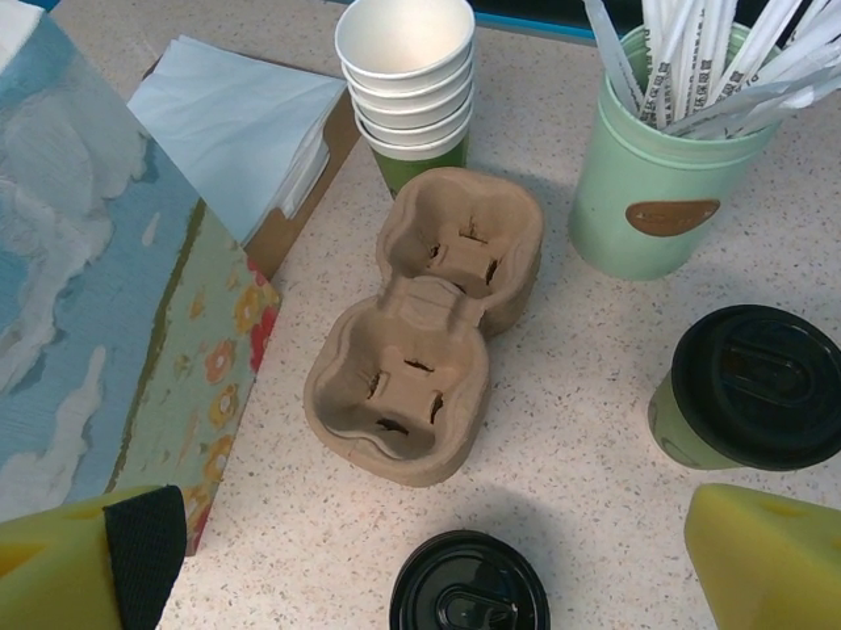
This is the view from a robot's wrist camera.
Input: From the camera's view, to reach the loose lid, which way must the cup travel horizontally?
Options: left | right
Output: left
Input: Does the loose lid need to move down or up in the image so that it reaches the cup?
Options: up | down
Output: up
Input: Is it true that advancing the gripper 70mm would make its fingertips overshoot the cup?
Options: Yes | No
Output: No
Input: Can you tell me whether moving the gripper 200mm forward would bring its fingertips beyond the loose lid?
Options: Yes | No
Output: Yes
